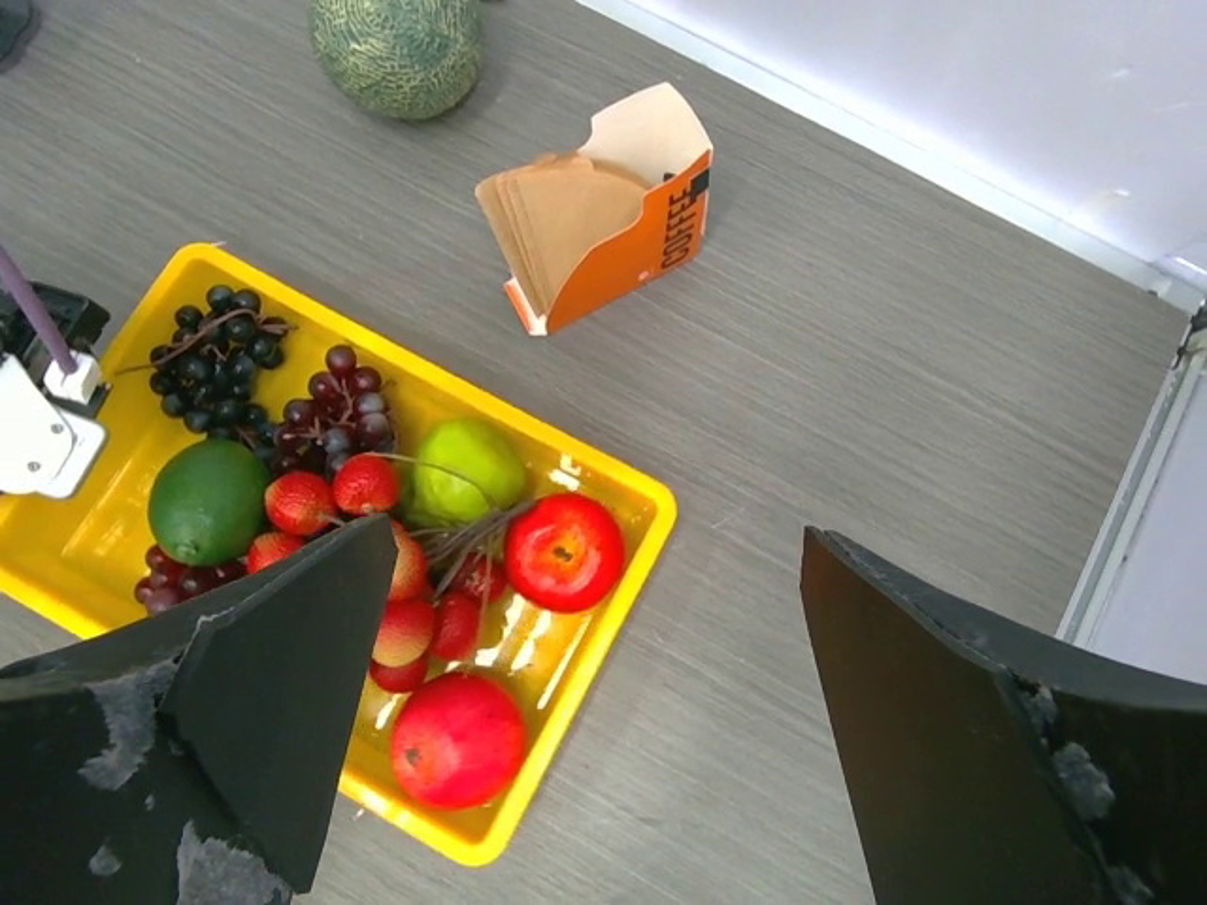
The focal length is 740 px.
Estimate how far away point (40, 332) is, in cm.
34.1
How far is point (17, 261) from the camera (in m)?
0.545
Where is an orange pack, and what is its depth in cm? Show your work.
Position in the image: (593, 221)
Edge pixels: (505, 258), (711, 151)
Apparent span = √((711 - 505)² + (258 - 151)²) = 232 px
True span ≈ 15.2 cm
Distance = focal length × true span / apparent span = 740 × 15.2 / 232 = 48.5 cm
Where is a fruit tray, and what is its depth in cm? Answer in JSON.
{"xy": [72, 551], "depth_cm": 49.9}
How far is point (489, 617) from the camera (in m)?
0.495
